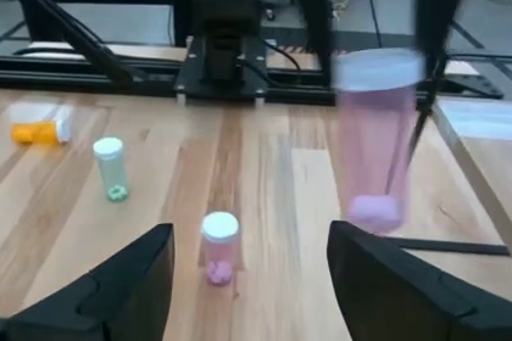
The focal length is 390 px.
What's bigger in reality, the pink bottle at (220, 223) or the white cap at (374, 68)?
The pink bottle.
To get the pink bottle at (220, 223) onto the white cap at (374, 68), is the required image direction down or up?
Up.
which direction does the small orange bottle at (46, 133) need to be dragged to reach the pink bottle at (220, 223), right or left?
Right.
As the image shows it, is the small orange bottle at (46, 133) left or right of the white cap at (374, 68)?
Left.
